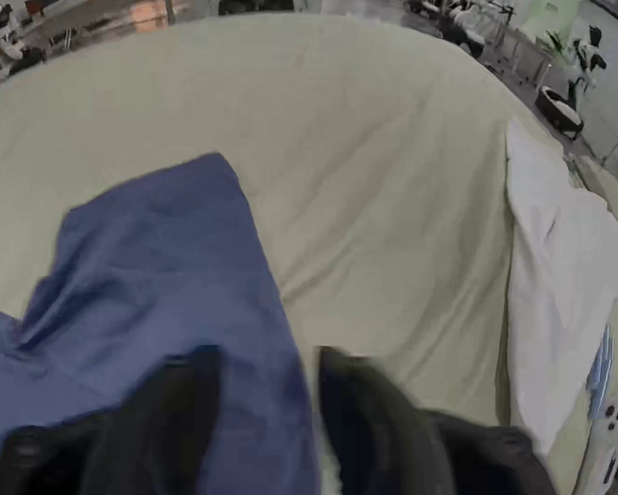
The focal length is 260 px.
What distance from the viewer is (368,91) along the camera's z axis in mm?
287

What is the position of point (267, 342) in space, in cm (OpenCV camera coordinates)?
(-2.4, 5.8, 15.0)

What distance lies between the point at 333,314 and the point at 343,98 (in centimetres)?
24.3

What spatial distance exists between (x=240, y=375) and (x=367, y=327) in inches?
3.43

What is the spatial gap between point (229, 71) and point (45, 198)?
0.909 ft

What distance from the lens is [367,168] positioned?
0.716 feet

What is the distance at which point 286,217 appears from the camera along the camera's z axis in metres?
0.19

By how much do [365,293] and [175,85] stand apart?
33.0 centimetres

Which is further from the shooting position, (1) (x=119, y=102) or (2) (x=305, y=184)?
(1) (x=119, y=102)

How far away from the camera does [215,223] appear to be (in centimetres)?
16.8

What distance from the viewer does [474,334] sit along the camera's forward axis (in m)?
0.16

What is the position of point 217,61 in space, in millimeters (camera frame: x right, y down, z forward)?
(-125, -275, 301)

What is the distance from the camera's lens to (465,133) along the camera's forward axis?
27.7cm

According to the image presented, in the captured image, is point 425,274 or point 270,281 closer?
point 270,281

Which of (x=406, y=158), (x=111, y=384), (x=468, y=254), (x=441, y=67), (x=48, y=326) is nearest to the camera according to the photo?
(x=48, y=326)

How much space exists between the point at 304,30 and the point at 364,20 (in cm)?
26.1

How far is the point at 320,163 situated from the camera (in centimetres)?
21.5

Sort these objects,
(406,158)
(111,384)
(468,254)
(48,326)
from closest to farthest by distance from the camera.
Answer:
(48,326), (111,384), (468,254), (406,158)

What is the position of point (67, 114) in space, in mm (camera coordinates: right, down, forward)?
(-340, -193, 227)

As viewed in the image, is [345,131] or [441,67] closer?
[345,131]

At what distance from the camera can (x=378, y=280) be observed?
17.1cm

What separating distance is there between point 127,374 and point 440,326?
228 mm

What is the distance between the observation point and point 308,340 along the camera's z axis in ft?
0.49
